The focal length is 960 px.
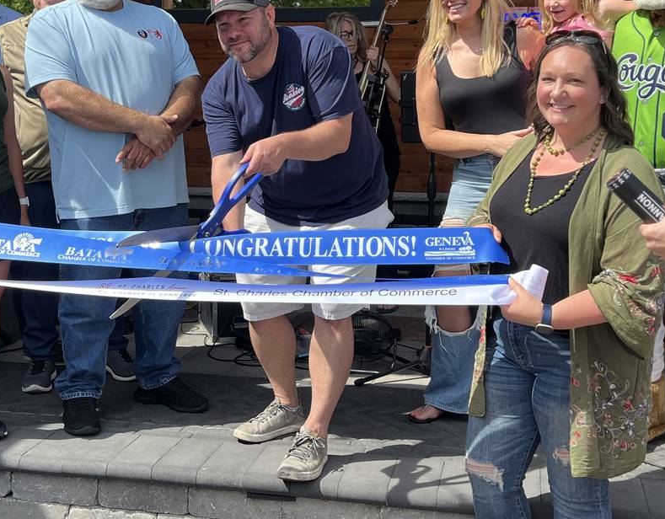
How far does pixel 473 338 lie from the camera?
4258mm

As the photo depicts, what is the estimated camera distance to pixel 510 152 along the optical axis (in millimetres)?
3049

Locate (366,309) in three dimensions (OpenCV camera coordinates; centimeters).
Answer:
(18, 28, 546)

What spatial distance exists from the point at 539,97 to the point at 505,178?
0.97 feet

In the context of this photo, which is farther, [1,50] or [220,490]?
[1,50]

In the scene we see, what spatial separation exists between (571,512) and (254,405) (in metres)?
1.78

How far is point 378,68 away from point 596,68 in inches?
148

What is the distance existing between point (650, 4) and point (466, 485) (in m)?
1.87

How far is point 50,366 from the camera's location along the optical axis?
463 cm

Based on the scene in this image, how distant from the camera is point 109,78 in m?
3.88

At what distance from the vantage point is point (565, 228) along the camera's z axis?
279 cm

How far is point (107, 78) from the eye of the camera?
3874 millimetres

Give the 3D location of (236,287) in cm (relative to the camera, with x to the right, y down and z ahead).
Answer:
(-31, 9, 312)

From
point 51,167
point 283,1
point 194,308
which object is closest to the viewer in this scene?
point 51,167

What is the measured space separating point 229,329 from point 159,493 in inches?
82.5

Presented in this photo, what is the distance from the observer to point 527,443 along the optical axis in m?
3.06

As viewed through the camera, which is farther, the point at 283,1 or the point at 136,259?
the point at 283,1

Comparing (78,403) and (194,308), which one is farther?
(194,308)

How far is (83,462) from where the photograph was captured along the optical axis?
11.8 feet

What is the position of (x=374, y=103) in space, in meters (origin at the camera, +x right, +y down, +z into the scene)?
(0.27, -1.02, 6.32)

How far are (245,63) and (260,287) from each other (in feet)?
3.07

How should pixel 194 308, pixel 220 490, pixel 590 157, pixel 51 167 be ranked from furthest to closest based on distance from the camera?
pixel 194 308, pixel 51 167, pixel 220 490, pixel 590 157

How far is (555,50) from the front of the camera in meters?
2.77
